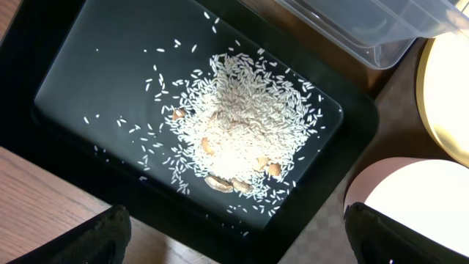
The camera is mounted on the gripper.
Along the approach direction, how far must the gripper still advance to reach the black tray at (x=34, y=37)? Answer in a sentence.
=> The approach depth from the fingertips to the black tray at (x=34, y=37) is about 4.8 inches.
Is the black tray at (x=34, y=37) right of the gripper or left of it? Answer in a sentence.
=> The lateral correction needed for the black tray at (x=34, y=37) is to the left.
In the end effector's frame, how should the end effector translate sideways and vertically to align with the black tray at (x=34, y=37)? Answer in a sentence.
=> Aligning the claw with the black tray at (x=34, y=37) in the gripper's own frame takes 6.0 inches to the left and 2.3 inches up.
